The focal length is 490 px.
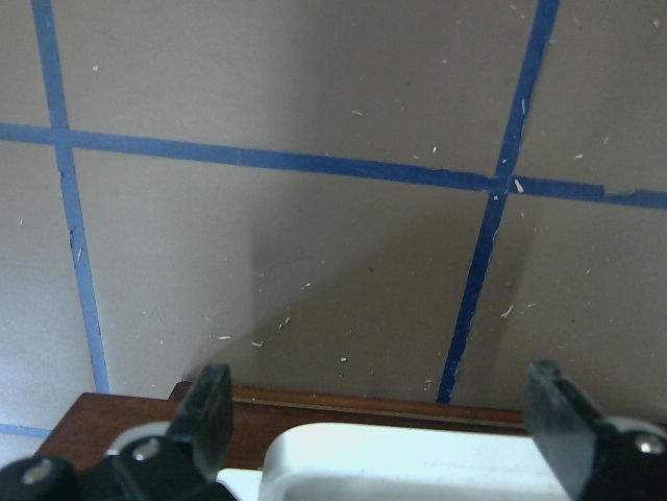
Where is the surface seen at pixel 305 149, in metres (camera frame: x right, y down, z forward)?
(-0.019, -0.053, 0.258)

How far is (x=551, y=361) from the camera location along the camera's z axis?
1.023 ft

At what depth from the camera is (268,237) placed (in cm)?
28.3

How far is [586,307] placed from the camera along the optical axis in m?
0.292

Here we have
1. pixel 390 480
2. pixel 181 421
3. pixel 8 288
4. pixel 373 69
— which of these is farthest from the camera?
pixel 8 288

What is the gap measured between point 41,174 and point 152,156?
0.068m

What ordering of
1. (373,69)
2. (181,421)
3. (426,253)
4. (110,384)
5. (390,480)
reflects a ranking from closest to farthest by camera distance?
(181,421) < (390,480) < (373,69) < (426,253) < (110,384)

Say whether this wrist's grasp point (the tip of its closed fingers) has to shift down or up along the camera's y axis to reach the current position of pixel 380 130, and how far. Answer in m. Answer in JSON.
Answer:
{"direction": "up", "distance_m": 0.100}

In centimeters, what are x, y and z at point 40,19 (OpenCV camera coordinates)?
(-14.7, -11.2, 23.6)

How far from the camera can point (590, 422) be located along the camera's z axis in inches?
4.21

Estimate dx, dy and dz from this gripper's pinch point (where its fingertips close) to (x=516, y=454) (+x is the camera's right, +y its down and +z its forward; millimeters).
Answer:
(60, 46, 41)

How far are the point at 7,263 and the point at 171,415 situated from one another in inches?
5.51

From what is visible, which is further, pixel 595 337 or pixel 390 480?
pixel 595 337

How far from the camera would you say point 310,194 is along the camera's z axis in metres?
0.269

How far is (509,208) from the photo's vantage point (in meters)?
0.266

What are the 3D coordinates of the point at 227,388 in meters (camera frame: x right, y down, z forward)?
(-0.033, 0.040, 0.141)

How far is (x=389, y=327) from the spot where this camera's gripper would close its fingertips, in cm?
14.9

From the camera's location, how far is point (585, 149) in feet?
0.819

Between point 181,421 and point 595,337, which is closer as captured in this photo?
point 181,421

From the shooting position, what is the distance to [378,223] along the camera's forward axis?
27.5 centimetres

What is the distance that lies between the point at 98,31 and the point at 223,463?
9.25 inches

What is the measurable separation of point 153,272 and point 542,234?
0.230 m

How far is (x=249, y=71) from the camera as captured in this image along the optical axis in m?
0.242

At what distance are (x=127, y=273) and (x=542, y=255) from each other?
0.247 m

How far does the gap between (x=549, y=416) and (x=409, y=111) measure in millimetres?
168

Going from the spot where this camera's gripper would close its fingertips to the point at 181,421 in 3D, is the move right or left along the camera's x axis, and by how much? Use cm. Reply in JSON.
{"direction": "left", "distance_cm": 4.8}
